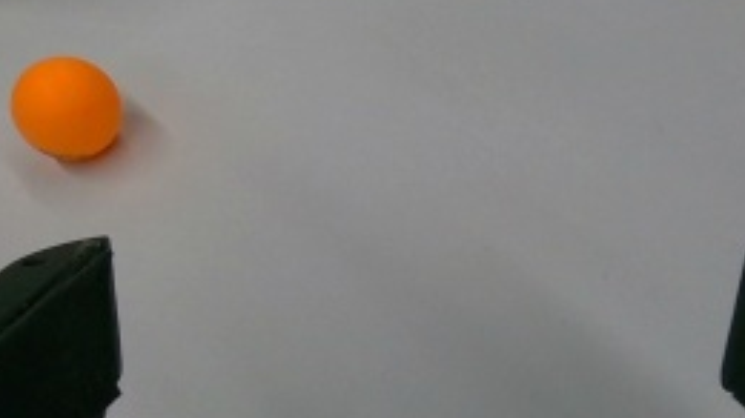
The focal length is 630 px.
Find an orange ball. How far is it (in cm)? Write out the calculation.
Pixel: (64, 93)
Edges: (67, 58), (67, 158)
Size in pixels = 158 - 58 = 100 px
Real size ≈ 3.8 cm
Depth = focal length × real size / size in pixels = 630 × 3.8 / 100 = 23.9 cm
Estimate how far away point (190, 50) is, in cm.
29.8
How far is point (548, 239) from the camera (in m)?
0.224
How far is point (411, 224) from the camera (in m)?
0.229
